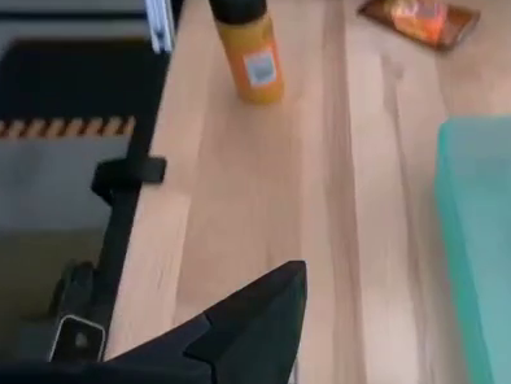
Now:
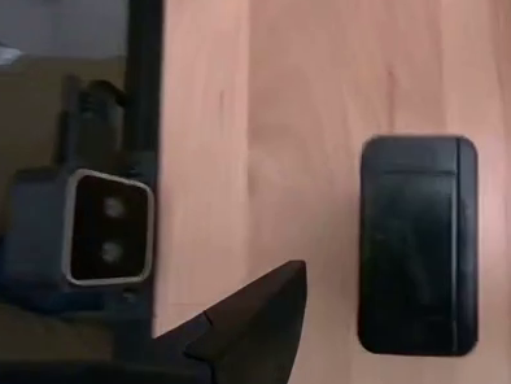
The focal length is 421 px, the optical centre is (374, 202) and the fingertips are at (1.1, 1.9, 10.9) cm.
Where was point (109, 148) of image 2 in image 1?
[82, 302]
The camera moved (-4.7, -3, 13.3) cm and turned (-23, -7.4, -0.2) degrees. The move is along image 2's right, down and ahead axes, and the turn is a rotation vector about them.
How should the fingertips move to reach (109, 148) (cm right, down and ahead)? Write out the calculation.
Same point in image 1: (82, 302)
Lens distortion: small
Without the rotation = (82, 302) rotated by (23, 7.4, 0.2) degrees = (159, 128)
Disparity in x = 159 − 109 = 50 px
Pixels from centre = 159 − 374 = -215 px
Depth = (focal length × move right − pixels from centre × move ahead) / disparity = (421 × (-4.7) − (-215) × 13.3) / 50 = (-1978.7 − (-2859.5)) / 50 = 880.8 / 50 = 17.6 cm
Right of the camera = (x − centre x) × depth / focal length = (109 − 374) × 17.6 / 421 = -11.1 cm
Down from the camera = (y − centre y) × depth / focal length = (148 − 202) × 17.6 / 421 = -2.3 cm
From the fingertips = (right, down, depth) − fingertips = (-11.1, -2.3, 17.6) − (1.1, 1.9, 10.9) = (-12.2, -4.2, 6.7) cm
Would closing now pinch that exact spot? no
